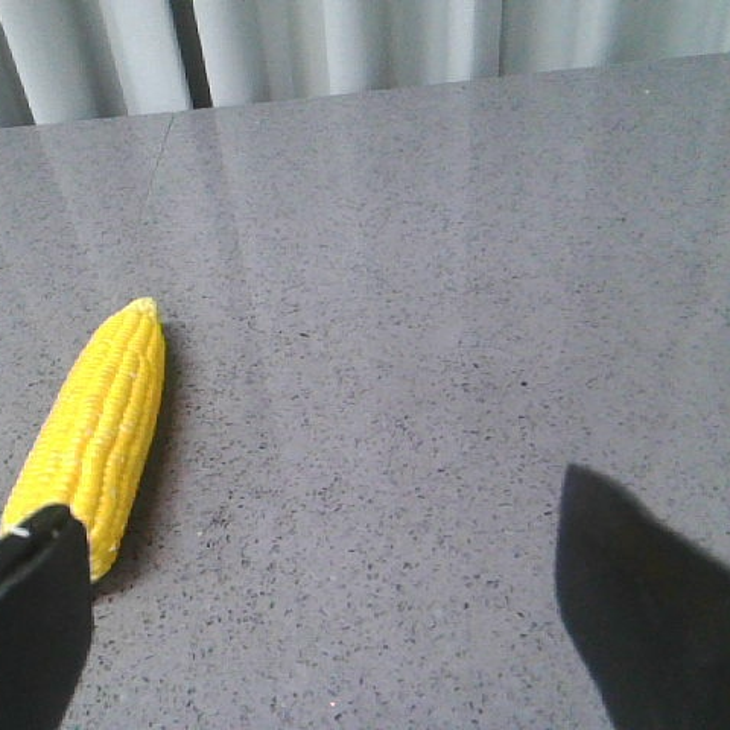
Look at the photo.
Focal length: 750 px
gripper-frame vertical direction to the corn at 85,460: down
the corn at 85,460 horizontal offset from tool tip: 98 mm to the left
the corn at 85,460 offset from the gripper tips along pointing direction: 175 mm
